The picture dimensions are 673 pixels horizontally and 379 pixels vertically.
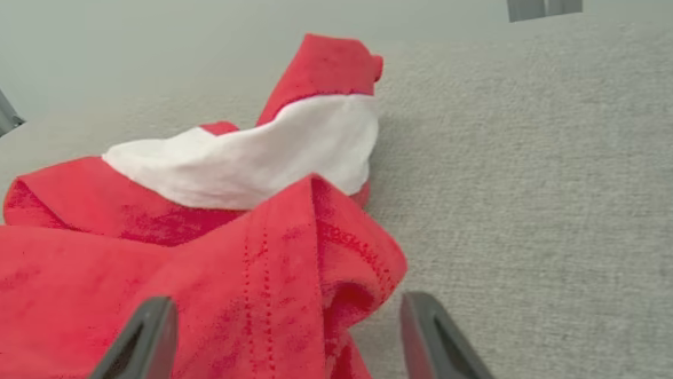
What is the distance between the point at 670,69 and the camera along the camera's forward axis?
0.890 feet

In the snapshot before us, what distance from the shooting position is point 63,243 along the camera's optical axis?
184 mm

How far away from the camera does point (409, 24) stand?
2.405ft

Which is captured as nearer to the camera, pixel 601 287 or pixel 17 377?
pixel 17 377

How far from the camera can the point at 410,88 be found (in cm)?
33.5

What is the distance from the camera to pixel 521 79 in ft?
0.999

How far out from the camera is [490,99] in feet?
0.973

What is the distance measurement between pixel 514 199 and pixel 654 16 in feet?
0.545

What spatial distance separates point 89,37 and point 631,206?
926 mm

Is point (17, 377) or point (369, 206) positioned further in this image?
point (369, 206)

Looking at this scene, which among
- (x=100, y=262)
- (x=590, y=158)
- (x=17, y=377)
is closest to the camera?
(x=17, y=377)

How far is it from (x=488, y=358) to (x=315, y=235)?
71 mm

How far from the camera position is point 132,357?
8.7 cm

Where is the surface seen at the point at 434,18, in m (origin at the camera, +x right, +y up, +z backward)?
(0.114, 0.198, -0.719)

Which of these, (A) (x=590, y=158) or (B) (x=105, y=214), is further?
(A) (x=590, y=158)

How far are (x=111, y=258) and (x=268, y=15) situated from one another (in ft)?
2.211

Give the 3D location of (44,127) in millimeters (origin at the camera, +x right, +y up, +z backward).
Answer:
(-281, 61, -530)

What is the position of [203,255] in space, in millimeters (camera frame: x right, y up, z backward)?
(-37, -18, -154)

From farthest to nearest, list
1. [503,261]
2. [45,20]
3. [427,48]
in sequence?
1. [45,20]
2. [427,48]
3. [503,261]

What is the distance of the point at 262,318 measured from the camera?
0.139 m

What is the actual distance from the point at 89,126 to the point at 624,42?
0.388 m

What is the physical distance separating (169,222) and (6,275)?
0.058 metres

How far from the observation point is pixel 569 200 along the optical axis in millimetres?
217
